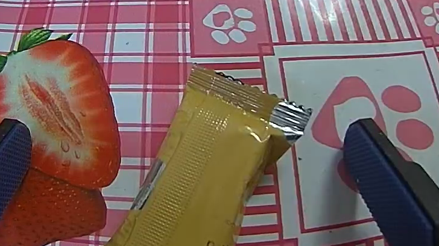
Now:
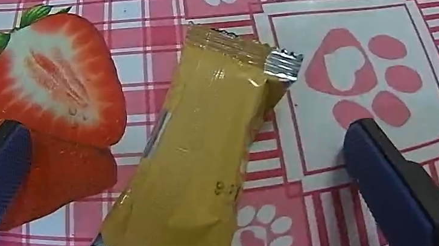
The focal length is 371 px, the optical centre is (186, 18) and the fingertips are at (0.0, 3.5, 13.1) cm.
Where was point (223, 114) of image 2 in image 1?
[221, 167]
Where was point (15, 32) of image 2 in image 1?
[13, 55]
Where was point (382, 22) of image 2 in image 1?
[397, 71]
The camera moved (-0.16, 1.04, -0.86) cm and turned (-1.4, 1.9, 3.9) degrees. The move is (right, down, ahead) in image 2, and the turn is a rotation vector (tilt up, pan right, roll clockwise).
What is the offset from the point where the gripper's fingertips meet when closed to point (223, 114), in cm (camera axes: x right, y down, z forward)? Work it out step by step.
Same point in image 1: (221, 167)
Lens distortion: too large to triangulate
Depth by eye ≈ 10.2 cm
Right of the camera = (x - centre x) × depth / focal length = (223 - 186) × 10.2 / 371 = 1.0 cm
Down from the camera = (y - centre y) × depth / focal length = (114 - 18) × 10.2 / 371 = 2.6 cm
Offset = (right, down, depth) - fingertips = (1.0, 2.6, 10.2) - (0.0, 3.5, 13.1) = (1.0, -0.9, -2.9) cm
Between the fingers? maybe
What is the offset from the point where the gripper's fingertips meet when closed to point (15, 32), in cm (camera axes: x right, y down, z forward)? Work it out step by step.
Same point in image 1: (13, 55)
Lens distortion: too large to triangulate
Depth by eye ≈ 13.8 cm
Right of the camera ≈ -6.9 cm
Down from the camera ≈ 0.5 cm
Offset = (right, down, depth) - fingertips = (-6.9, 0.5, 13.8) - (0.0, 3.5, 13.1) = (-6.9, -3.0, 0.7) cm
Between the fingers? no
